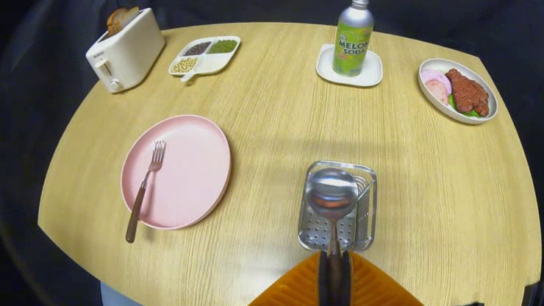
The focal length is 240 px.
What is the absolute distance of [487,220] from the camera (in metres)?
0.252

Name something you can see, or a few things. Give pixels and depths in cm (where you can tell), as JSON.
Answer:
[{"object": "fork", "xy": [145, 187], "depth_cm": 33.8}, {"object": "pink plate", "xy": [189, 165], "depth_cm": 37.6}, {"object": "soda bottle", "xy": [353, 35], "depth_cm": 34.5}, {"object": "toaster", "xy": [126, 57]}, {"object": "wire cutlery holder", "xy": [366, 213]}, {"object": "divided snack dish", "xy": [204, 57], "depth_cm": 51.5}]

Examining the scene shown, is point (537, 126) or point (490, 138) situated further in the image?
point (537, 126)

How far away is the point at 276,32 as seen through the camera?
1.888 feet

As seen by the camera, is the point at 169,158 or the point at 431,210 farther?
the point at 169,158

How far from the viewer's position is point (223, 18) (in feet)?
2.374

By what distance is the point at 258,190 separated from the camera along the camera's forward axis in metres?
0.344

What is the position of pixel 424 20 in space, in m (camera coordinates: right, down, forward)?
(0.411, -0.462, 0.499)

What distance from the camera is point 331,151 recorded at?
1.184 feet

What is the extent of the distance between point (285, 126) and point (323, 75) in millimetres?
154

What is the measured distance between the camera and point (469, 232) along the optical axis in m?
0.252

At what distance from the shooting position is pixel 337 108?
1.333 ft

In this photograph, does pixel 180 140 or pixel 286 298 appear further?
pixel 180 140

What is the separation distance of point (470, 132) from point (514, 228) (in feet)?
0.752

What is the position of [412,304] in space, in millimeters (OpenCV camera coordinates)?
(52, 72, 67)

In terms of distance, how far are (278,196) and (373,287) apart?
25.1 cm

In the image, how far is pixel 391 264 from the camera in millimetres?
257

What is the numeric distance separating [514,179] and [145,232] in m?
0.658
